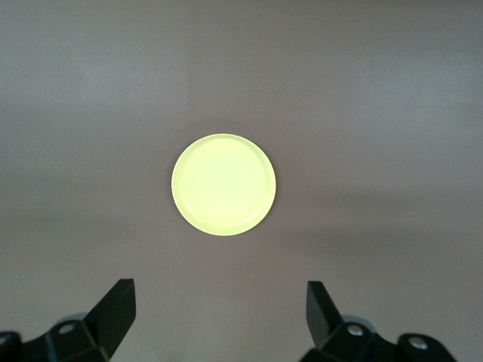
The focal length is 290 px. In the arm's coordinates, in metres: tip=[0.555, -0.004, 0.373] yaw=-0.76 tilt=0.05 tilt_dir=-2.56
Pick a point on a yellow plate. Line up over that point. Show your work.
Yellow plate: pixel (223, 185)
Spot straight below the gripper: (237, 181)
Offset right in the image ≈ -0.025 m
Offset up in the image ≈ -0.006 m
Image right, in the arm's axes = (cos(yaw), sin(yaw)) = (cos(-0.76), sin(-0.76)) = (0.725, -0.689)
Image up, in the arm's axes = (-sin(yaw), cos(yaw)) = (0.689, 0.725)
Move = offset right × image right + offset up × image up = -0.025 × (0.725, -0.689) + (-0.006) × (0.689, 0.725) = (-0.022, 0.013) m
Target = tip + move = (0.555, -0.004) + (-0.022, 0.013) = (0.533, 0.009) m
Length of the move = √((-0.022)² + 0.013²) = 0.026 m
Already lined up (within 0.02 m)? 0.026 ≥ 0.02, so no
